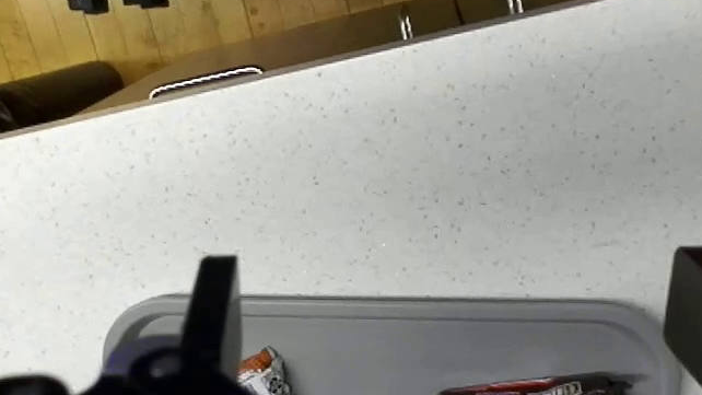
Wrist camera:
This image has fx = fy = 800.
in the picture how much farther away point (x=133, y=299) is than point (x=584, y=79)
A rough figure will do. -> Roughly 3 inches.
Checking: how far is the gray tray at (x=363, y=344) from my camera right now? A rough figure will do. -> Roughly 23 inches.
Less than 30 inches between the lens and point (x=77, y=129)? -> Yes.
